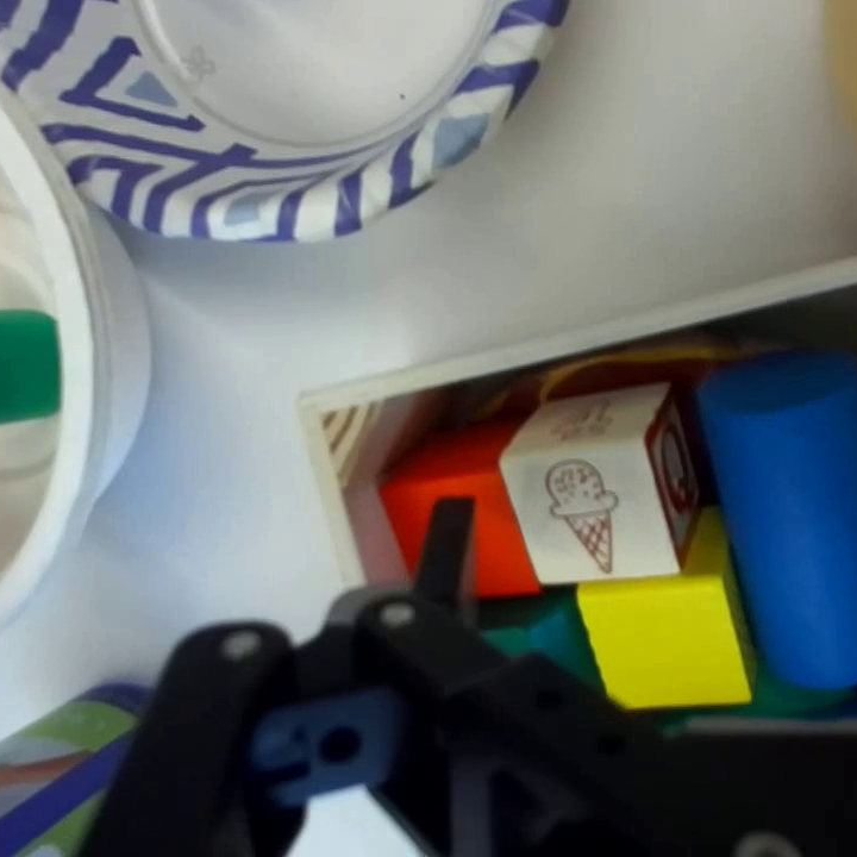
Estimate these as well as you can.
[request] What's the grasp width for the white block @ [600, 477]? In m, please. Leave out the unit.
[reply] 0.039
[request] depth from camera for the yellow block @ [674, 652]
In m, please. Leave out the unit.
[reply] 0.172
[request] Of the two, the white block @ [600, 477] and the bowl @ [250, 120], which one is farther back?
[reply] bowl
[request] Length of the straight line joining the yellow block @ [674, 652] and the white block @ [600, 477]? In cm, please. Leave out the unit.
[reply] 3.9
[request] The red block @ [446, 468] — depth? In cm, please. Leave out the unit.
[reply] 18.0
